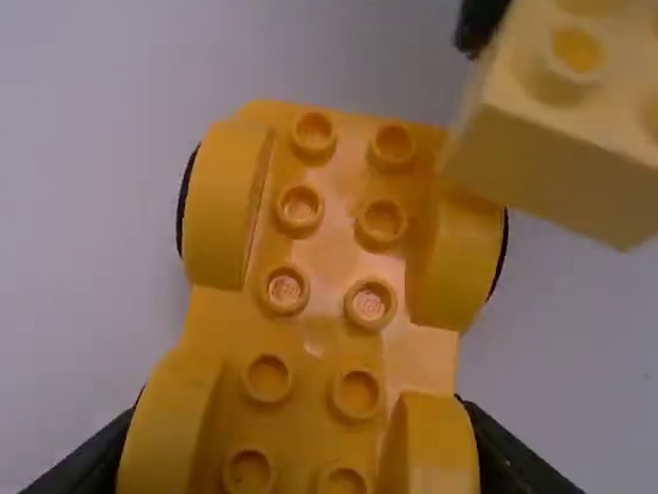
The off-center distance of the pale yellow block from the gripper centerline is 3.5 centimetres right.
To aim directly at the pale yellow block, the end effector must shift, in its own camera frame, up.
